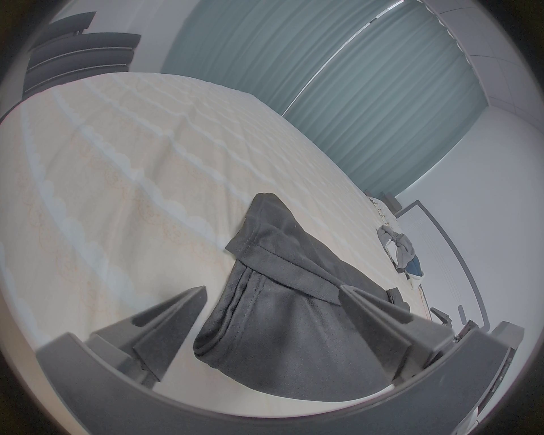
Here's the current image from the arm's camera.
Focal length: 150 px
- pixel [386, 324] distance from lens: 4.7 centimeters
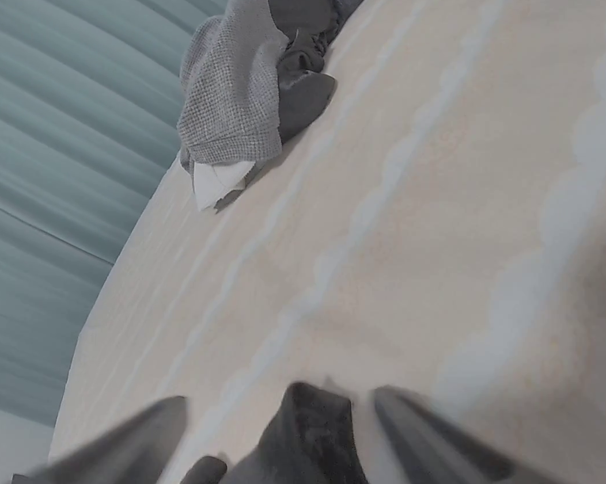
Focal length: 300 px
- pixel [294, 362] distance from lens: 12.6 centimeters
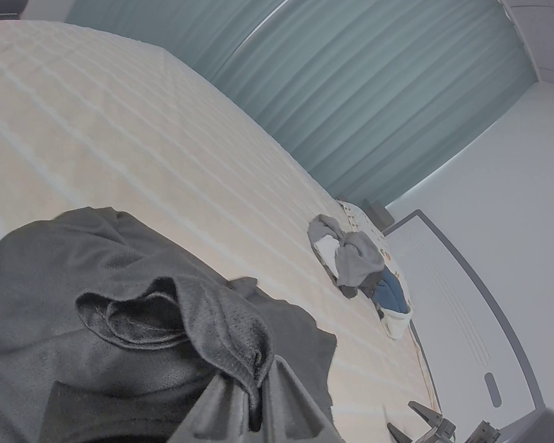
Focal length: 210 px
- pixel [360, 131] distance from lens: 151.0 centimeters
